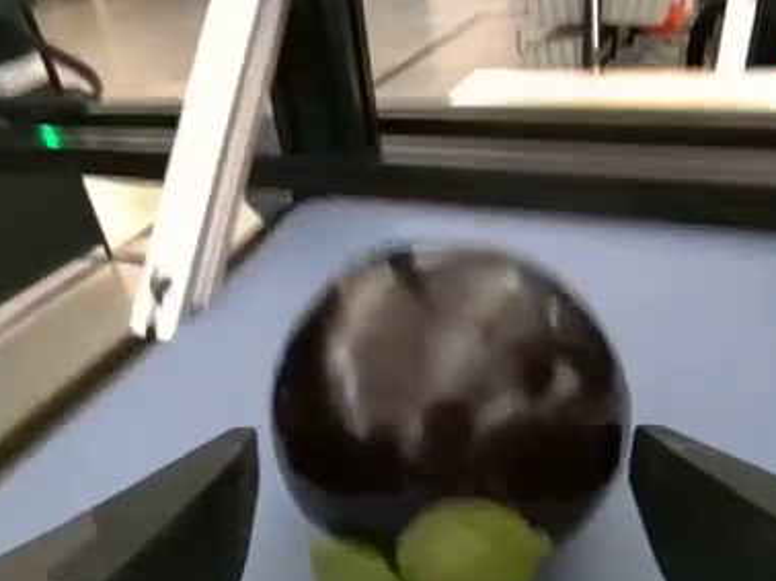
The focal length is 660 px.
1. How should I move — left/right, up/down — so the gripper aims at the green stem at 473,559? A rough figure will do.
2 mm to the right / 5 mm down
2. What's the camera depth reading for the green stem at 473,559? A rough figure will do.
90 mm
